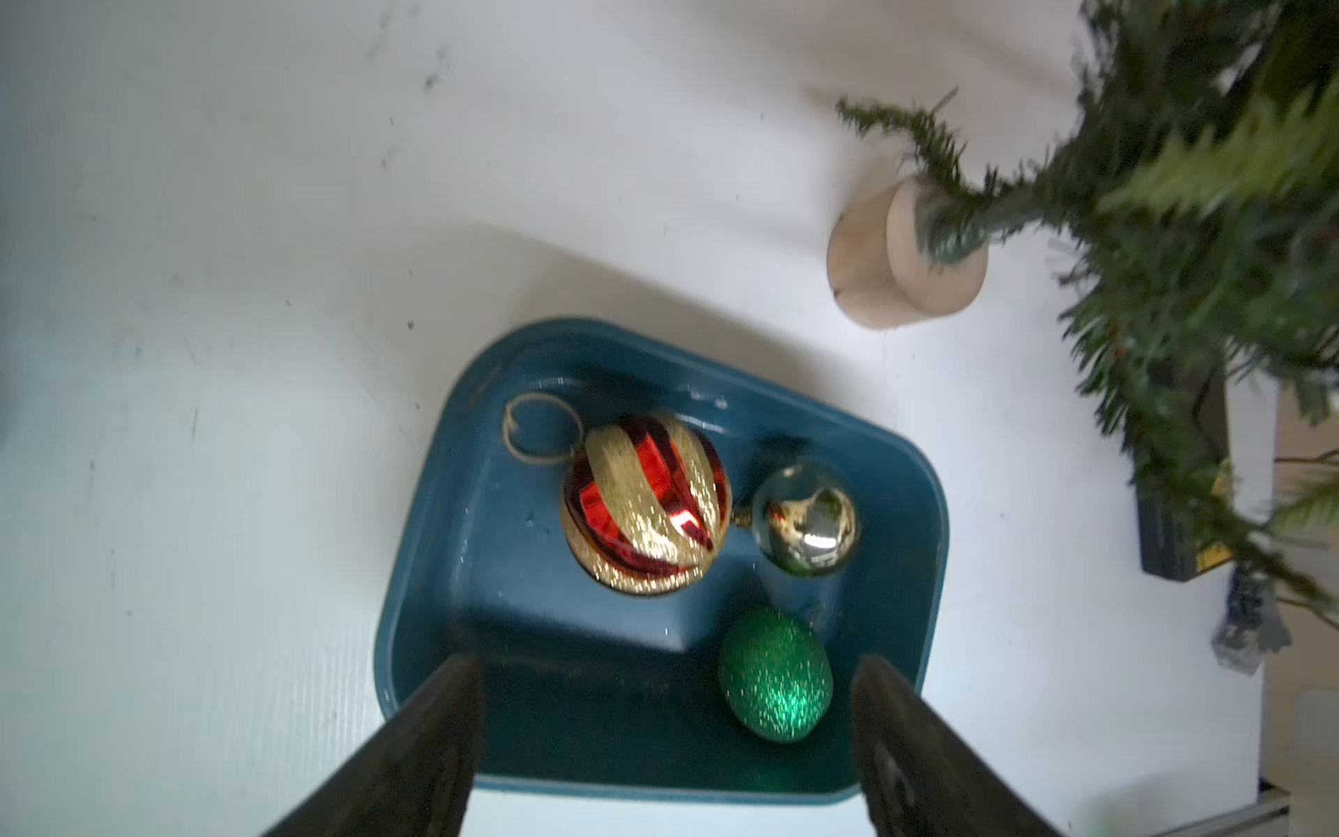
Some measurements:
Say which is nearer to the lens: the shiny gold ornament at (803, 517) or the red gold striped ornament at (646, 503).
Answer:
the red gold striped ornament
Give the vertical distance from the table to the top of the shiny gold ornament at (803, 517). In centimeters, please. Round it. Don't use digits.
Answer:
five centimetres
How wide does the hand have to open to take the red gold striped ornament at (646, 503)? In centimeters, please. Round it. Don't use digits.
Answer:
seven centimetres
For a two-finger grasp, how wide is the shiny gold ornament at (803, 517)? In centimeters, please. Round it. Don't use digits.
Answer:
five centimetres
